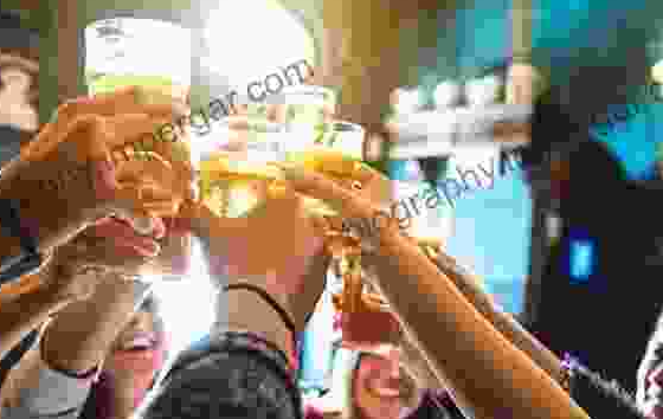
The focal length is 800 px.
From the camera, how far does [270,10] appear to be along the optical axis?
5.80 m

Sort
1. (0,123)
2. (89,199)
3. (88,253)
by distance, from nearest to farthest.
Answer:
(89,199)
(88,253)
(0,123)

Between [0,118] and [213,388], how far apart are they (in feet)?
15.8

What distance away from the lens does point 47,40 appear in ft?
17.1

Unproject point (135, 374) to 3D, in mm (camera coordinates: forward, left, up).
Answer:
(2417, 595, -502)

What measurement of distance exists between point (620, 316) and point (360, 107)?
265 cm

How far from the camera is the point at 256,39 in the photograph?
577cm

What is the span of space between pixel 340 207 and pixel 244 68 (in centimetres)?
475

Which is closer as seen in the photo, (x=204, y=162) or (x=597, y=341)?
(x=204, y=162)

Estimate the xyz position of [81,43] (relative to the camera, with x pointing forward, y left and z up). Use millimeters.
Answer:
(5237, 1638, 1087)

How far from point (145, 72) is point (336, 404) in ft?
4.97

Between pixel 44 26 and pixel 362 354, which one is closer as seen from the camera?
pixel 362 354

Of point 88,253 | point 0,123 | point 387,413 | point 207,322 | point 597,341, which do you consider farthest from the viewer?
point 597,341

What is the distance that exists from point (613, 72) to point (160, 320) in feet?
14.9

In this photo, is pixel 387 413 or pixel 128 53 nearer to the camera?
pixel 128 53

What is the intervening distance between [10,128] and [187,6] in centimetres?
145

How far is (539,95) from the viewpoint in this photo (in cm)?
598

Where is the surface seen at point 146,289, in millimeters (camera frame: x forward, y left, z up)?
(1399, 325, -140)

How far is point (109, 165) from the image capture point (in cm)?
102

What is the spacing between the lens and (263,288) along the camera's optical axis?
839mm

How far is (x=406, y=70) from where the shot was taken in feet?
22.7

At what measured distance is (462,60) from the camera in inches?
264

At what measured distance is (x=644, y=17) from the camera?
5.98 meters
